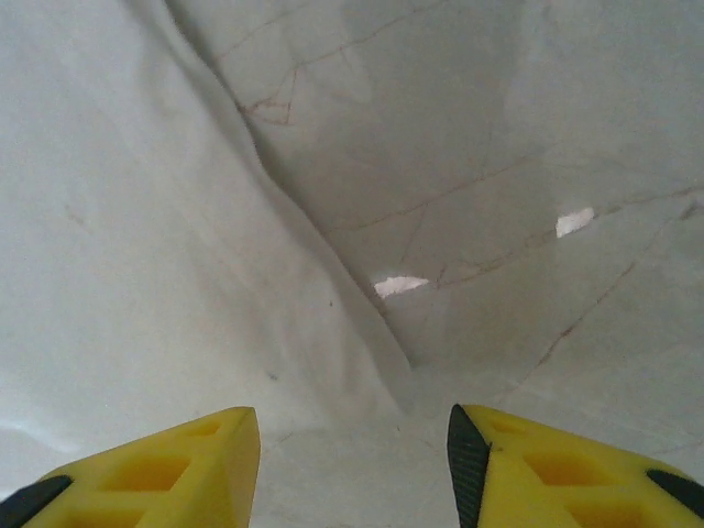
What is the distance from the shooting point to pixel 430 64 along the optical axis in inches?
2.87

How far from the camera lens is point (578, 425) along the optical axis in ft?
0.348

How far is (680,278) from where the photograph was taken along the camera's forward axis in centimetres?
8.4

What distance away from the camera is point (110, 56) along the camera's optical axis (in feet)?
0.264

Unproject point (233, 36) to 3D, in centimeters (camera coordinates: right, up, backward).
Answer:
(-2.0, 4.0, -7.6)

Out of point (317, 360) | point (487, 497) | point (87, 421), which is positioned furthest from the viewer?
point (87, 421)

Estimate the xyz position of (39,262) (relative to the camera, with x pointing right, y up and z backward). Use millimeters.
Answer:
(-78, 1, -108)

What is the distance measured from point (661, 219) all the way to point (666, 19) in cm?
3.4

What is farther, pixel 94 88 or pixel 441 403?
pixel 441 403

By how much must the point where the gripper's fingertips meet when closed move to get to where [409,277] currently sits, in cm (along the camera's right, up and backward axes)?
(1.2, 3.2, -0.1)

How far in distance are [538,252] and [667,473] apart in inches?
1.63

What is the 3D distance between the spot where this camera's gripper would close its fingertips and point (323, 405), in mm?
25

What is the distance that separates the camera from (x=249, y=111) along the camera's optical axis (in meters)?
0.082

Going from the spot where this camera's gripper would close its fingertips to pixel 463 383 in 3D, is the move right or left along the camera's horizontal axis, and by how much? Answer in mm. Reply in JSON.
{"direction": "right", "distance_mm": 27}

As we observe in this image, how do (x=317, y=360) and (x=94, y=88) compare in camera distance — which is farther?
(x=317, y=360)

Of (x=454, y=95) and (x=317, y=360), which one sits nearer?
(x=454, y=95)

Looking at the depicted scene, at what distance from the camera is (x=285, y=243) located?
9.4 centimetres

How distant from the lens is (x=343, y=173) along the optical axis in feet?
0.277

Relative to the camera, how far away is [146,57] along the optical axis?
0.080m

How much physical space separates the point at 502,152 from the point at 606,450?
0.053 m

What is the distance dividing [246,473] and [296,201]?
5.6 cm

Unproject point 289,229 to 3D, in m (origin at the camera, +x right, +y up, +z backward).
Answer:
(-0.012, 0.008, -0.092)

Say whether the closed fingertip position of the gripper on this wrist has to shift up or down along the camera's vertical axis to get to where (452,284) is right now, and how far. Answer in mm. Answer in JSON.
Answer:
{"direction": "up", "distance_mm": 31}

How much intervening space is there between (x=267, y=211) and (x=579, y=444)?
0.071 m

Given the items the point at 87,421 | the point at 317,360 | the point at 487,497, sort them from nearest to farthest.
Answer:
the point at 487,497 < the point at 317,360 < the point at 87,421

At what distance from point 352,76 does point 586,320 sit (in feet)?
0.228

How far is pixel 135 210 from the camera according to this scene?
0.096 m
